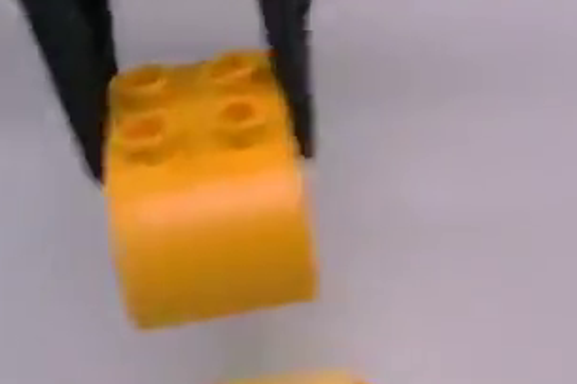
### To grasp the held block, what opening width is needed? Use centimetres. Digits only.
3.1

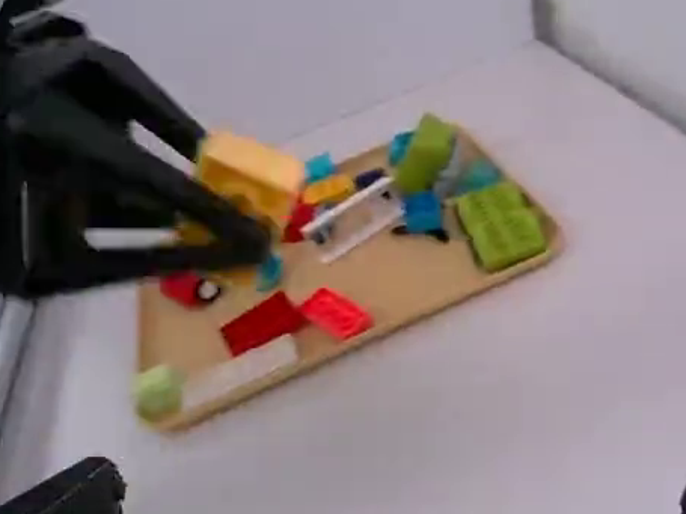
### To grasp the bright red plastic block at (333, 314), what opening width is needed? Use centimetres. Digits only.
3.6

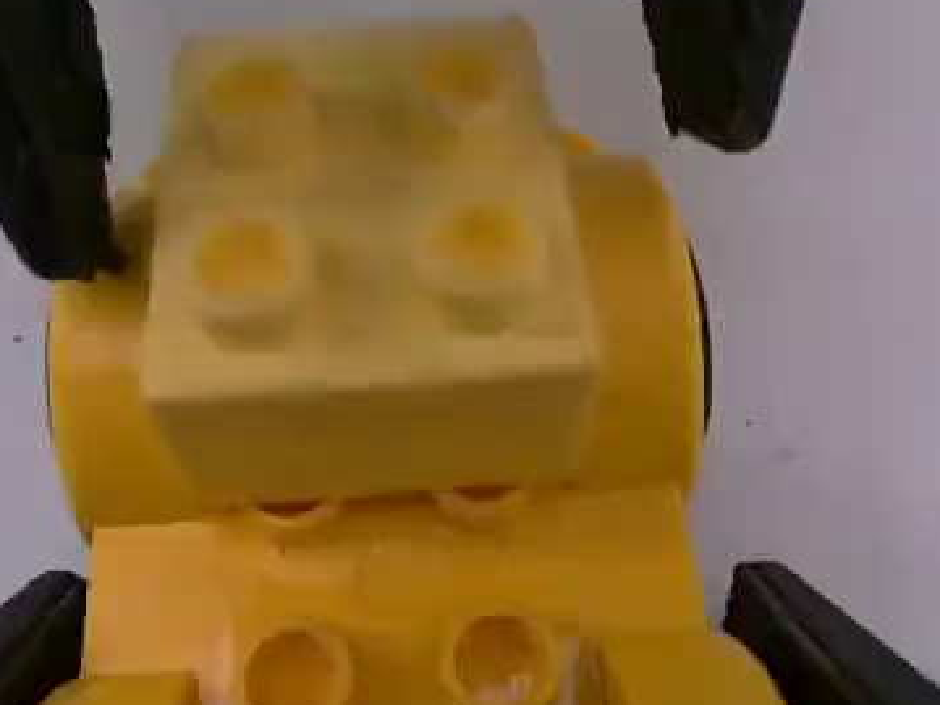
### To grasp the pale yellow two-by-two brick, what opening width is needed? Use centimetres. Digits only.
3.3

